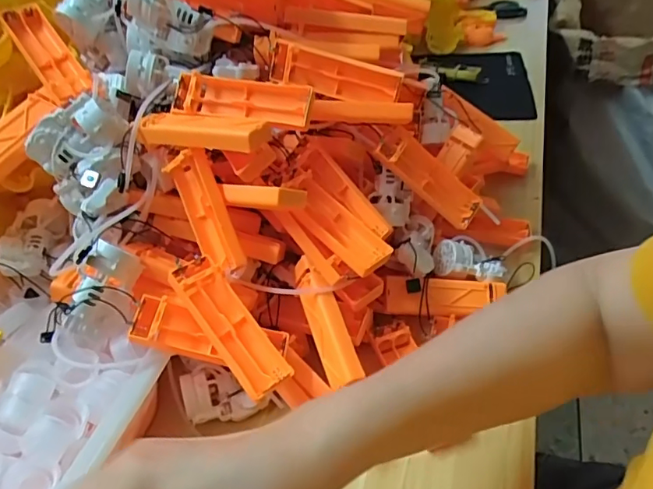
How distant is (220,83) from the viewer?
41.5 cm

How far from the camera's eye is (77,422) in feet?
1.142

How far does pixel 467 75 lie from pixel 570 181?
1.633ft

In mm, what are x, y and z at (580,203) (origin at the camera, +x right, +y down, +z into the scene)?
(582, -94, 1187)

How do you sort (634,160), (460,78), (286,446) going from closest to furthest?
(286,446), (460,78), (634,160)

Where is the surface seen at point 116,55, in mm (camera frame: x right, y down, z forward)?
(-188, -169, 464)

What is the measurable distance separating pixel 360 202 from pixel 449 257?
0.373 ft

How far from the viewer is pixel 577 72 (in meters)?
1.078

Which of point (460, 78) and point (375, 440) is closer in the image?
point (375, 440)

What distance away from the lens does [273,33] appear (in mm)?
438

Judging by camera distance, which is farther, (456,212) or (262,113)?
(456,212)

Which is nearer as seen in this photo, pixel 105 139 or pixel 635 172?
pixel 105 139

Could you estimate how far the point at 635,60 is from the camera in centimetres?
99.8

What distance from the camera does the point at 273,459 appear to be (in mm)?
218

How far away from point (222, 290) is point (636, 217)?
1.140 metres

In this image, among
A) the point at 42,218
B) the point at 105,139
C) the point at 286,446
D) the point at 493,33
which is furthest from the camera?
the point at 493,33

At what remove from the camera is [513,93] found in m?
0.788

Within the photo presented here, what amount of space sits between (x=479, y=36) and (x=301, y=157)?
0.662m

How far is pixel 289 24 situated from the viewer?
460 millimetres

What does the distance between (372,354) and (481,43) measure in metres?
0.722

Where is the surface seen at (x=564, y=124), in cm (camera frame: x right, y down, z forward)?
(51.9, -26.2, 113.0)

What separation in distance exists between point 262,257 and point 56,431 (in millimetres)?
186

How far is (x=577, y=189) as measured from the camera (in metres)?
1.175
